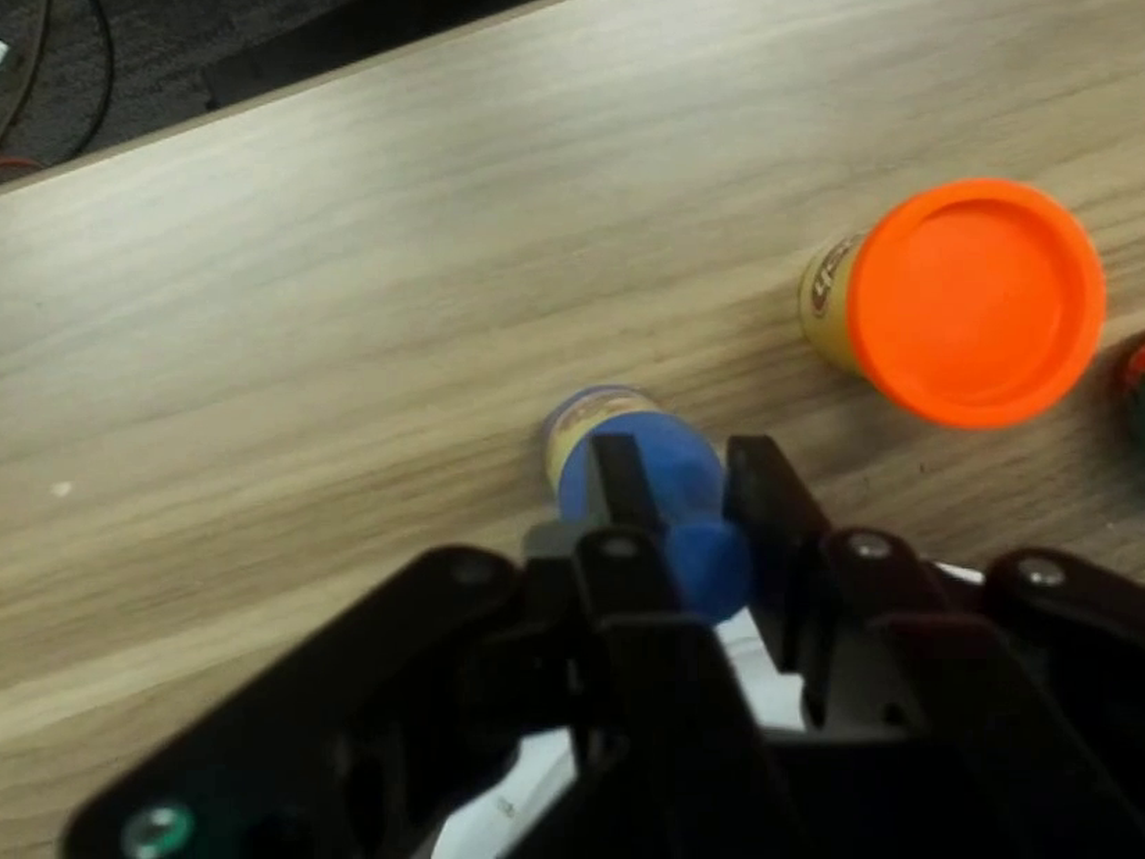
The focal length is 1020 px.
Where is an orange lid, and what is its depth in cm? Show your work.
Position in the image: (977, 302)
Endpoints: (846, 303), (1104, 303)
Apparent size = 1104 - 846 = 258 px
Actual size ≈ 5.2 cm
Distance = focal length * actual size / apparent size = 1020 * 5.2 / 258 = 20.6 cm
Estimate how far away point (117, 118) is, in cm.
128.1
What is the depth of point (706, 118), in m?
0.26
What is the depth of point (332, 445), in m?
0.26
